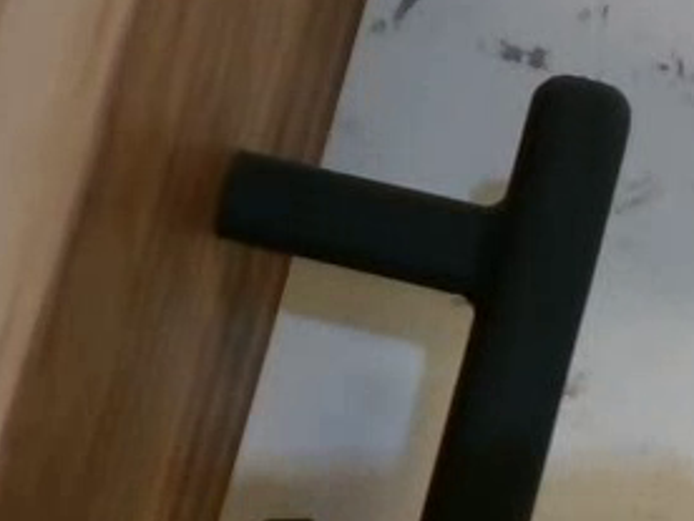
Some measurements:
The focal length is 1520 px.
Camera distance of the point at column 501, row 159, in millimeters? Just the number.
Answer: 287
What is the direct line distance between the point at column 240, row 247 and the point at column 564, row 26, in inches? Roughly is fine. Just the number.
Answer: 3
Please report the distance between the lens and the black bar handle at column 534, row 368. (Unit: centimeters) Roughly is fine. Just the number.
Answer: 21
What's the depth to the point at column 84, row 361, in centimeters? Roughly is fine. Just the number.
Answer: 19
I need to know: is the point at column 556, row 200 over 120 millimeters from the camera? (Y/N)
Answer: Y.
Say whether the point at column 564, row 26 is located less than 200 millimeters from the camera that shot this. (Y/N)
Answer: N.
